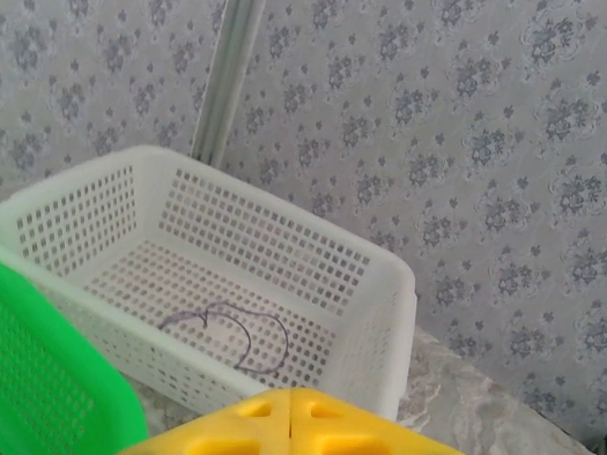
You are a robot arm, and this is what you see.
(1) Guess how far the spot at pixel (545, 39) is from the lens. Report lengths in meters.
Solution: approximately 0.52 m
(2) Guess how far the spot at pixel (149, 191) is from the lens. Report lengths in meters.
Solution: approximately 0.53 m
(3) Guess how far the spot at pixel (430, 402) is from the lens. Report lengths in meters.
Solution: approximately 0.49 m
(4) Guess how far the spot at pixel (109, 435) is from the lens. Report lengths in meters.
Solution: approximately 0.25 m
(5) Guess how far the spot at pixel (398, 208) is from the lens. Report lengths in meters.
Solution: approximately 0.66 m
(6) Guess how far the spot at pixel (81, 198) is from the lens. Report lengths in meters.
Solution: approximately 0.43 m
